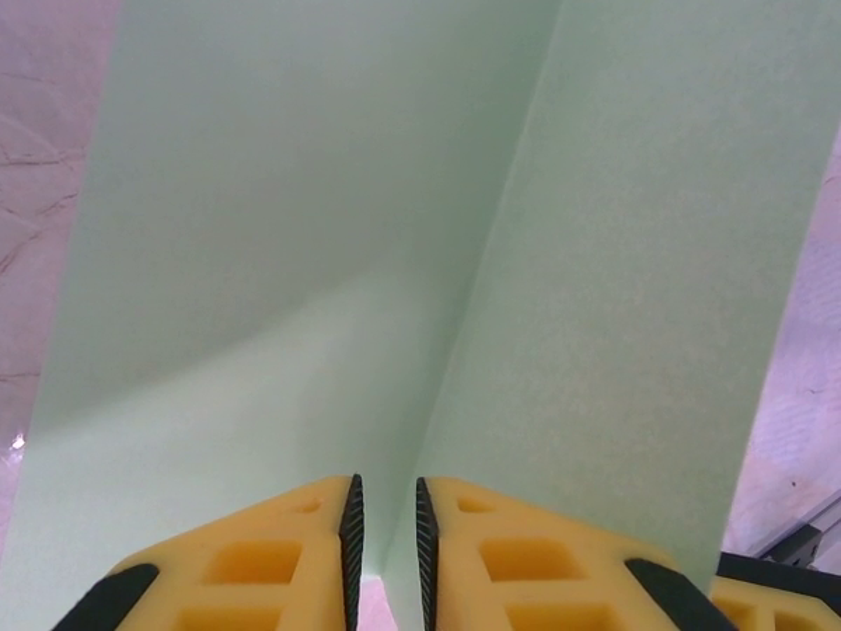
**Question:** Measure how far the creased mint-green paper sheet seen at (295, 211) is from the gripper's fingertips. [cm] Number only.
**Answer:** 6.3

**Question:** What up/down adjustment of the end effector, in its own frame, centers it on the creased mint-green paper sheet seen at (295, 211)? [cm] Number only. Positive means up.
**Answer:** 3.7

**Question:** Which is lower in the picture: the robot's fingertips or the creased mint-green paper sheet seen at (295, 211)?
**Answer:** the robot's fingertips

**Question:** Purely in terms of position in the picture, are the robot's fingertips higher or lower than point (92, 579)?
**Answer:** higher

